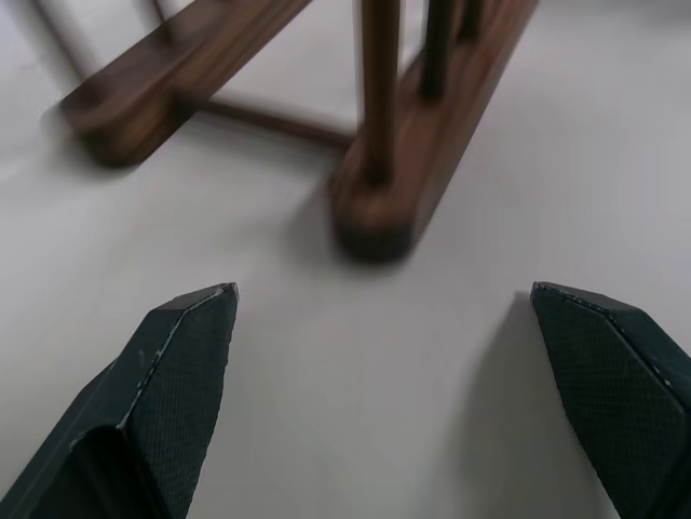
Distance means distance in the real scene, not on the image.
The straight-line distance between pixel (x=565, y=483) and pixel (x=405, y=298) is 4.9cm.
The scene depth at pixel (x=405, y=298) is 10.4cm.
From the look of it, pixel (x=629, y=361) is 6.7cm from the camera.
Measured point to point, pixel (x=629, y=361) and pixel (x=292, y=284) are 7.1cm apart.
Depth-wise, of pixel (x=192, y=410) and pixel (x=365, y=170), the nearer is pixel (x=192, y=410).
Between pixel (x=580, y=475) and pixel (x=365, y=170), the distance is 7.9cm.
The camera sees pixel (x=580, y=475) at a depth of 8.2cm.
